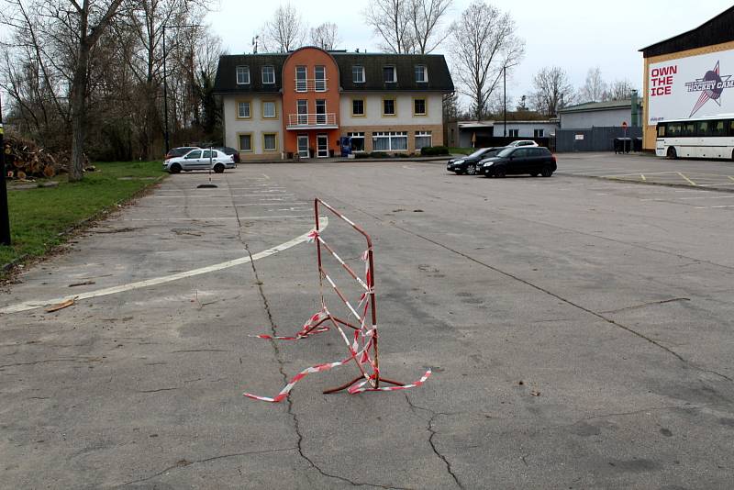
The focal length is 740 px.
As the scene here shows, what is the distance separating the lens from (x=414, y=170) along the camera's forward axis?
4641 centimetres

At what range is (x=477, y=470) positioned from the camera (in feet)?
13.5

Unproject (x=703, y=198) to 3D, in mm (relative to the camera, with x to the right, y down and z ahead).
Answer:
(10618, -1463, 23266)

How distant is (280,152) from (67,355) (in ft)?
222

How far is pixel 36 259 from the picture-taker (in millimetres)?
11719

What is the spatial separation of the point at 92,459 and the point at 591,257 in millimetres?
9039

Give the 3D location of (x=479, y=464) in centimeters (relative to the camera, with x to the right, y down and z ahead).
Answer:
(64, 125, 418)

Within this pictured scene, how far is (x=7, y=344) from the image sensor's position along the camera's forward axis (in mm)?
6801

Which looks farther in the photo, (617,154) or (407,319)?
(617,154)

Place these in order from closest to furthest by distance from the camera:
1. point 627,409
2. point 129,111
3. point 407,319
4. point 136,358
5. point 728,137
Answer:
point 627,409
point 136,358
point 407,319
point 728,137
point 129,111

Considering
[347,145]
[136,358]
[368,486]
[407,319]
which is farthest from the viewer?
[347,145]

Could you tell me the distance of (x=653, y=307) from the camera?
804cm

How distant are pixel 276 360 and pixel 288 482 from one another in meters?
2.36

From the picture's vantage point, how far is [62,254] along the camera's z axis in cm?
1248

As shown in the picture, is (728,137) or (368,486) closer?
(368,486)

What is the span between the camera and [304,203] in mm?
23672

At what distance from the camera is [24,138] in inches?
1577

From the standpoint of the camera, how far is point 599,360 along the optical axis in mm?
6152

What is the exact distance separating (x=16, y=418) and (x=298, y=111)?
68943mm

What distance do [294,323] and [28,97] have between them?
204 feet

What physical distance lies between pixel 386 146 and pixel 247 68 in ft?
51.7

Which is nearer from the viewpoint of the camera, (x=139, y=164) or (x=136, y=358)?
(x=136, y=358)

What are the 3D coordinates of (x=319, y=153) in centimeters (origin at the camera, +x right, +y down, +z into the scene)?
(-472, -912, 7362)
